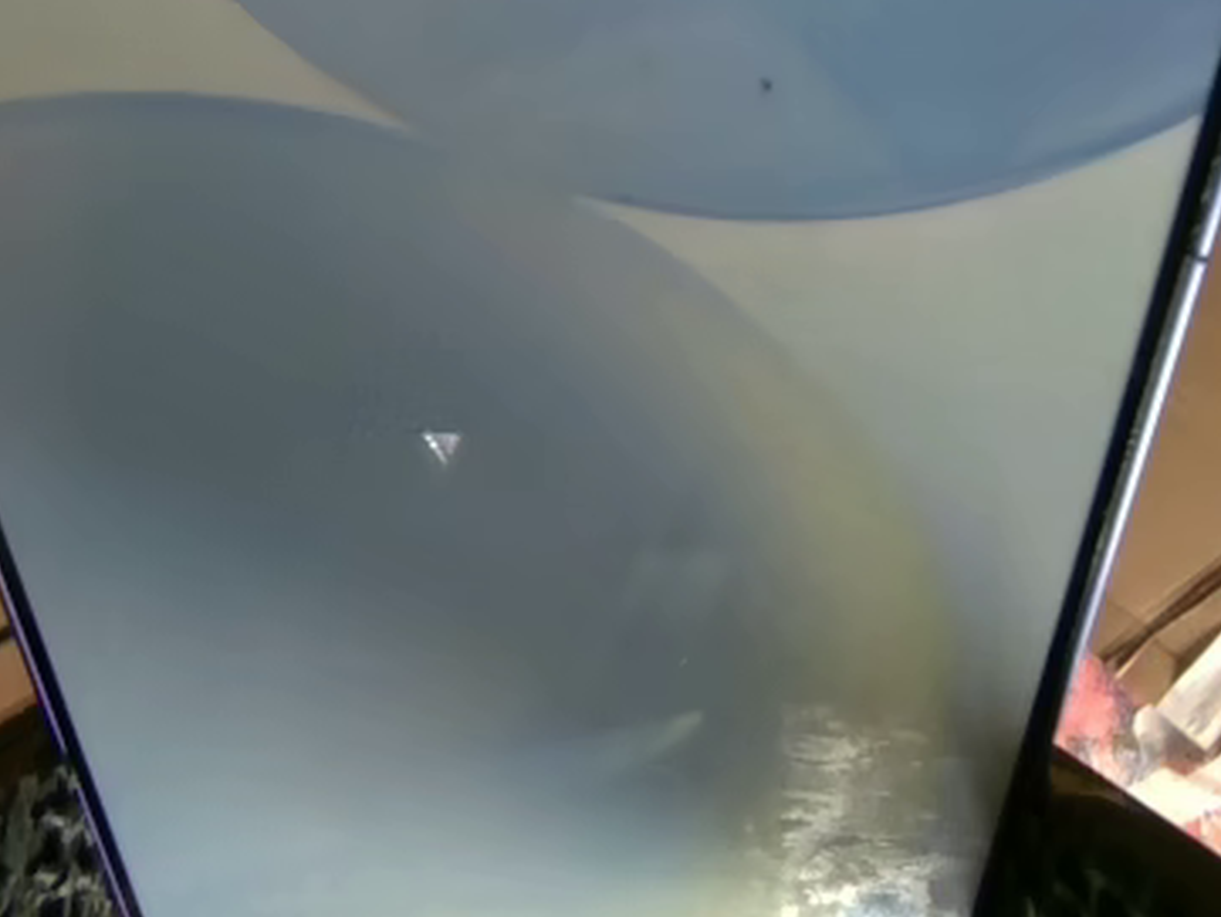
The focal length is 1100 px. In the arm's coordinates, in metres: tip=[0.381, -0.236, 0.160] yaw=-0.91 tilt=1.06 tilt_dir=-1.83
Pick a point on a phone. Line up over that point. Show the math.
Phone: pixel (539, 177)
Going straight down, the gripper lands at: (555, 787)
Error right in the picture ≈ 0.023 m
Error up in the picture ≈ 0.046 m
Picture right, in the arm's axes = (cos(yaw), sin(yaw)) = (cos(-0.91), sin(-0.91)) = (0.614, -0.790)
Picture up, in the arm's axes = (-sin(yaw), cos(yaw)) = (0.790, 0.614)
Move = error right · picture right + error up · picture up = 0.023 · (0.614, -0.790) + 0.046 · (0.790, 0.614) = (0.050, 0.010) m
Target = tip + move = (0.381, -0.236) + (0.050, 0.010) = (0.431, -0.226) m
Length of the move = √(0.050² + 0.010²) = 0.051 m
Lined up before moving (within 0.02 m)? 0.051 ≥ 0.02, so no
